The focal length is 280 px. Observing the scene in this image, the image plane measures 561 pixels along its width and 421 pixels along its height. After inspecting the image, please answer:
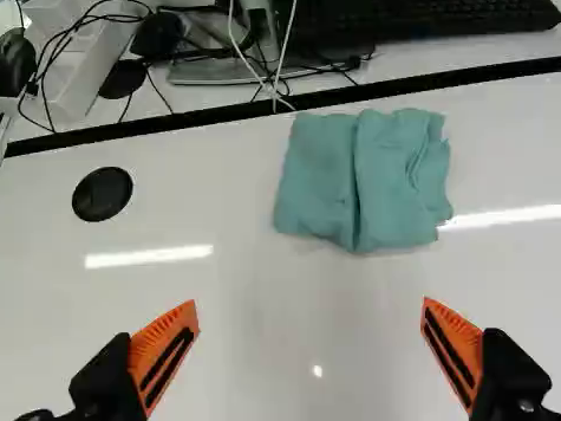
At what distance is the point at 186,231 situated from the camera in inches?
15.24

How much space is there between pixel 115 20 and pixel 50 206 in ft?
1.040

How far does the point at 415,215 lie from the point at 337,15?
34.8cm

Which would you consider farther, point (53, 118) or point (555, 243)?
point (53, 118)

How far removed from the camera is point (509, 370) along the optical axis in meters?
0.093

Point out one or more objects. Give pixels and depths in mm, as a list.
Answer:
- towel [323, 193]: 353 mm

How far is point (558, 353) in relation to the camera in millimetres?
246

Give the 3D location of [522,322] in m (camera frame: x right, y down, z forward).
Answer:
(0.261, 0.119, 0.265)

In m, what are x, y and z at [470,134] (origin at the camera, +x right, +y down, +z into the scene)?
(0.265, -0.106, 0.381)

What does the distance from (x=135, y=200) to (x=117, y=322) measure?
167 millimetres

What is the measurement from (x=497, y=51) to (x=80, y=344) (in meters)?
0.715

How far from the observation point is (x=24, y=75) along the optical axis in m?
0.499

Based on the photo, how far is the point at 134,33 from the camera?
0.560 metres

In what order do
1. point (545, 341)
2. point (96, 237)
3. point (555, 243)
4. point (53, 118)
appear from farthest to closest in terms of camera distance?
point (53, 118) → point (96, 237) → point (555, 243) → point (545, 341)

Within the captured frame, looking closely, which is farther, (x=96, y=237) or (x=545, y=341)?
(x=96, y=237)

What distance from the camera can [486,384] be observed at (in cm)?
9.8

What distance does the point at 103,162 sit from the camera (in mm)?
464

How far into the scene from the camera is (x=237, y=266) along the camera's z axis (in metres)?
0.352
